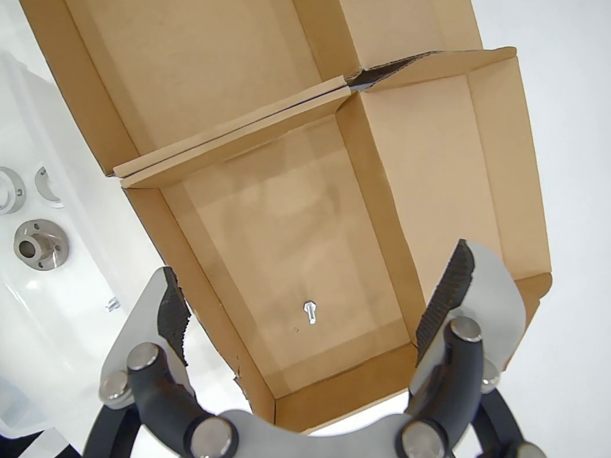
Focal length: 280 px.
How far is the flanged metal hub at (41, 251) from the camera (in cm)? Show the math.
True size: about 5.5 cm
Endpoints: (41, 218), (41, 270)
Apparent size = 270 - 218 = 52 px
Depth = focal length * true size / apparent size = 280 * 5.5 / 52 = 29.6 cm
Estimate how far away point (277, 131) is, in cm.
26.8
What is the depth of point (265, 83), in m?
0.277
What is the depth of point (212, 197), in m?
0.300
